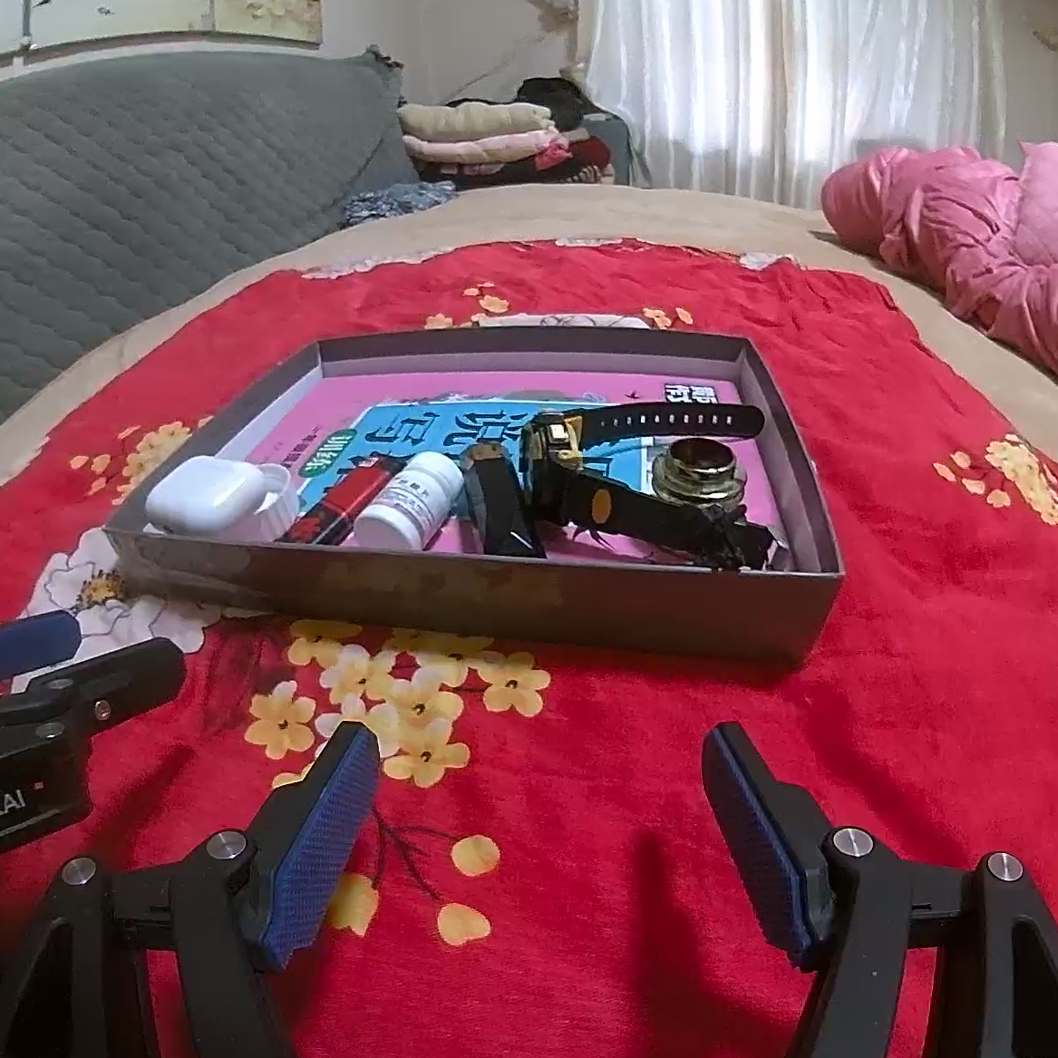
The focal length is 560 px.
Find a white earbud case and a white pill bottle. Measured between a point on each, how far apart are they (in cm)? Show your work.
White earbud case: at (207, 497), depth ≈ 19.5 cm
White pill bottle: at (411, 499), depth ≈ 20.2 cm
Offset across the image ≈ 8.7 cm
Depth offset = 20.2 - 19.5 = 0.7 cm
Straight-line distance = √(offset across the image² + depth offset²) = √(8.7² + 0.7²) = 8.7 cm
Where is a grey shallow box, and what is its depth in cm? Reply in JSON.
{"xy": [483, 610], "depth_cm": 18.4}
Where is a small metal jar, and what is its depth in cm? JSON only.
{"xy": [701, 474], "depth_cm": 19.1}
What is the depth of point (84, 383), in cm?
47.1
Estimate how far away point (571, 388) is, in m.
0.324
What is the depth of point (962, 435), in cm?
29.2
